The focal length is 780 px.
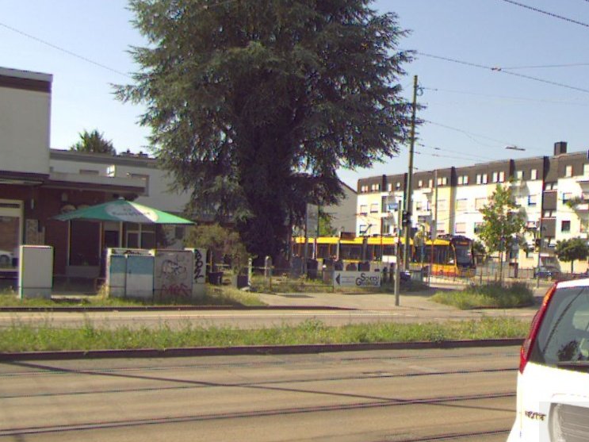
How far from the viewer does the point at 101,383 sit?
27.7 feet

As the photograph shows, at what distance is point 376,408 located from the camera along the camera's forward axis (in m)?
7.51

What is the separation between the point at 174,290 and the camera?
75.7ft

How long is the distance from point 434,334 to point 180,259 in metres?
11.5

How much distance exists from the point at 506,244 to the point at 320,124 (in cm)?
4699

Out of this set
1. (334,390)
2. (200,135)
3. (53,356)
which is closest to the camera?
(334,390)

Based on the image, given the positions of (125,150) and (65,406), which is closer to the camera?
(65,406)

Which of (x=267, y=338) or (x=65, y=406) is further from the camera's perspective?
(x=267, y=338)

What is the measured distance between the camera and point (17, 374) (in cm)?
893

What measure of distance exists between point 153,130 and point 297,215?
8.66 m

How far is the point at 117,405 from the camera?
7271mm

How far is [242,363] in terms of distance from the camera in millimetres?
10143

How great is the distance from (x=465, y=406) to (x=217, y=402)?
2497 millimetres

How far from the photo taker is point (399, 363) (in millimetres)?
10613

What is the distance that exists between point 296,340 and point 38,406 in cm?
554

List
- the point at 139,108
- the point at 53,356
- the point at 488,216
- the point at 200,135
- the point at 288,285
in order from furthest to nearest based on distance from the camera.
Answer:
the point at 488,216, the point at 139,108, the point at 200,135, the point at 288,285, the point at 53,356

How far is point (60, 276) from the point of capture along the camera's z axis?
24.7 m

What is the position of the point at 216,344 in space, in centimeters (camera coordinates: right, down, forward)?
(-114, 174, 1140)

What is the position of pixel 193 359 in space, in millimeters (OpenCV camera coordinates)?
(-1360, 1800, 10456)

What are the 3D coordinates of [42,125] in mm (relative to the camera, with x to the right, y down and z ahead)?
(-8583, -3085, 27257)

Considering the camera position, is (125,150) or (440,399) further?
(125,150)

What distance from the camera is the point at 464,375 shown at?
9885 mm

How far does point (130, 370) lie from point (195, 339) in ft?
7.35
